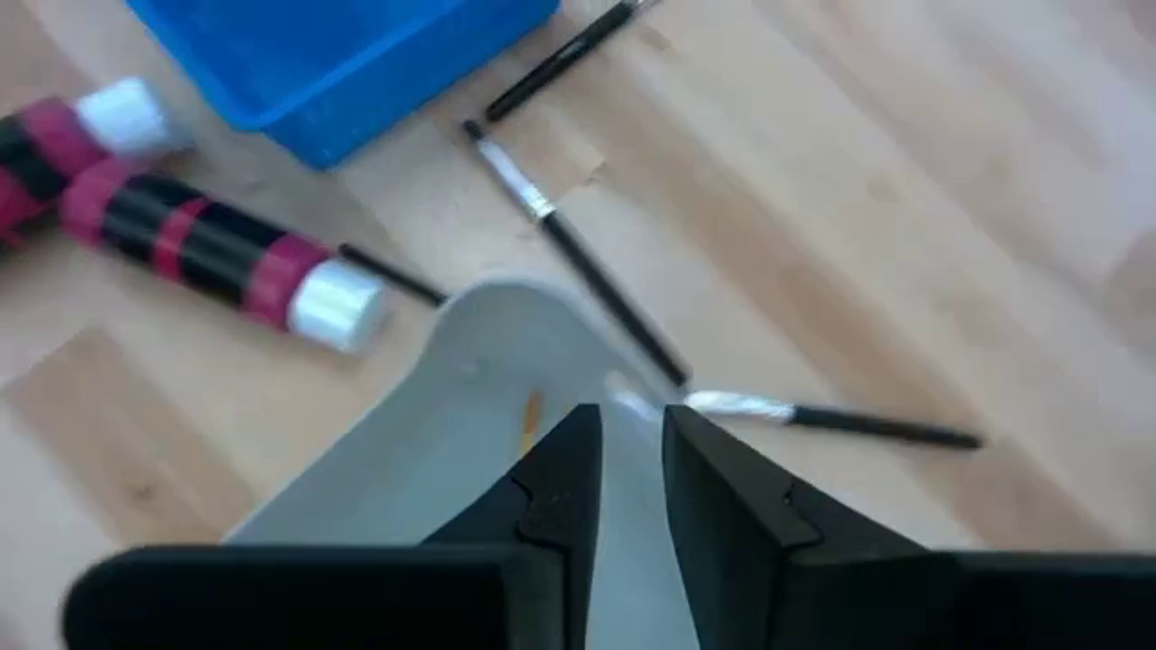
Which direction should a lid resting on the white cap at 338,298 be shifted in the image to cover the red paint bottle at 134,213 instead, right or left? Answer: Left.
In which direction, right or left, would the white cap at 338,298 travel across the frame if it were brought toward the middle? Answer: Right.
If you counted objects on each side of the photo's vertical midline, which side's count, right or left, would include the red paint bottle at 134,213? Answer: Left.
